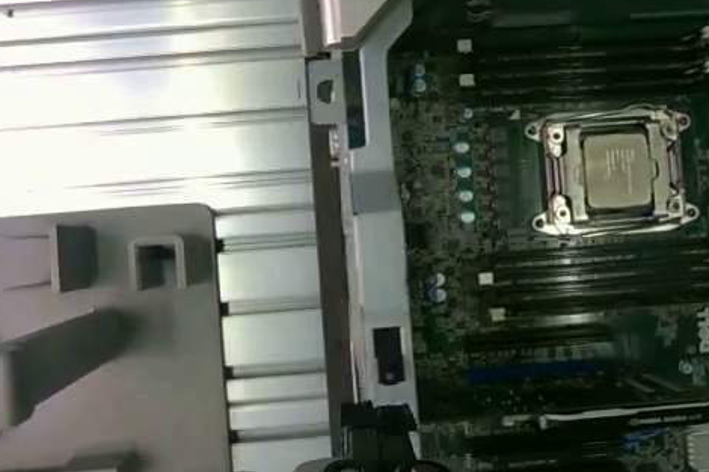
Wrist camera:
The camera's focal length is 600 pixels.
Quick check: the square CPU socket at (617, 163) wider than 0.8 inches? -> yes
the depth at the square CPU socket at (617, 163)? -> roughly 14.0 inches
